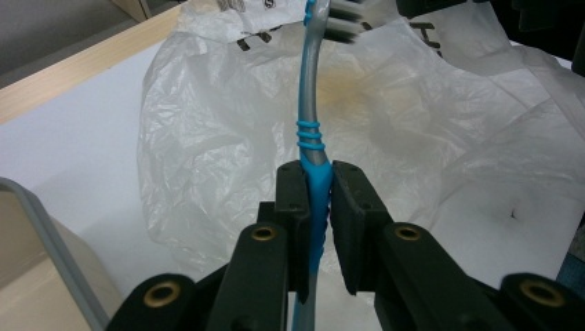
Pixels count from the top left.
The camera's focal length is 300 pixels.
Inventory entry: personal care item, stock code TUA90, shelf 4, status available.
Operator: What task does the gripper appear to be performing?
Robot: The gripper appears to be grasping and handling a toothbrush.
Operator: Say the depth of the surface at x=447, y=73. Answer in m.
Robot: 0.355
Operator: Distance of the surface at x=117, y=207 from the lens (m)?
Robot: 0.272
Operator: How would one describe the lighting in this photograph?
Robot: Somewhat dim and uneven.
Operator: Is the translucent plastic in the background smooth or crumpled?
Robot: The translucent plastic is crumpled.
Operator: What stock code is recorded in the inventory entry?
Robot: The recorded stock code is TUA90.
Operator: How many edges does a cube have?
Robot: A cube has twelve edges.
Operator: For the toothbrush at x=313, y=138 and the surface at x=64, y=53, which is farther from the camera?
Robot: surface at x=64, y=53
